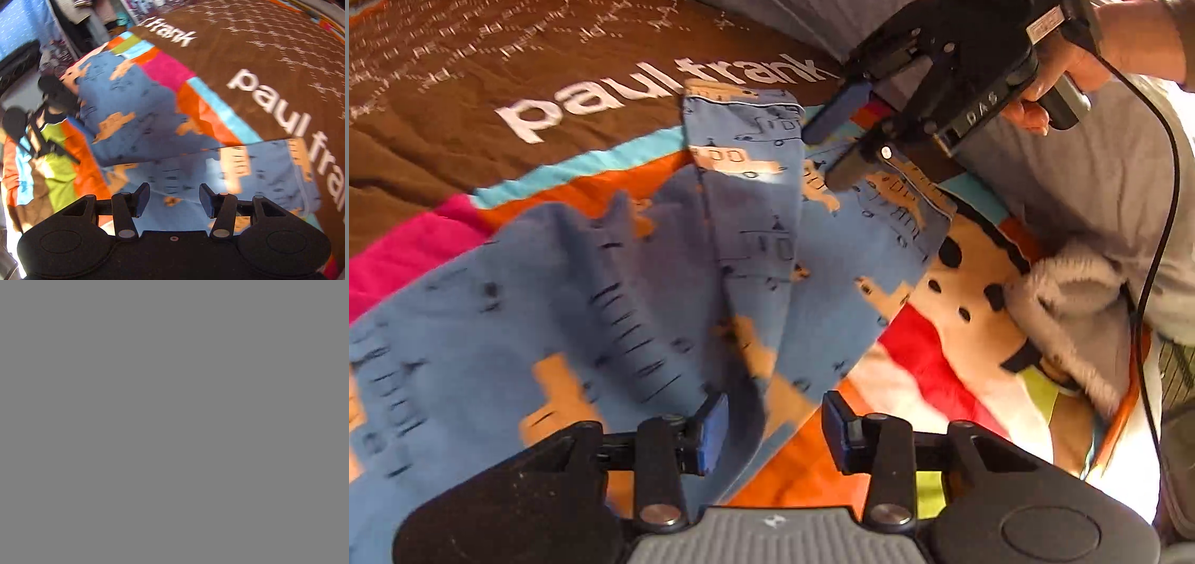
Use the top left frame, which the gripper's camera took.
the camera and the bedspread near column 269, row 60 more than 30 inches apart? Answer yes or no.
no
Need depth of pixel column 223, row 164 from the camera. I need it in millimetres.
about 228 millimetres
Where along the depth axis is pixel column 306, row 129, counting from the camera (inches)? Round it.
about 9 inches
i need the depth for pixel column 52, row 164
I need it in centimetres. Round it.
about 29 centimetres
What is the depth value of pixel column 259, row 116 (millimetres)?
about 251 millimetres
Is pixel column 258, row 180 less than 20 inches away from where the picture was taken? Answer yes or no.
yes
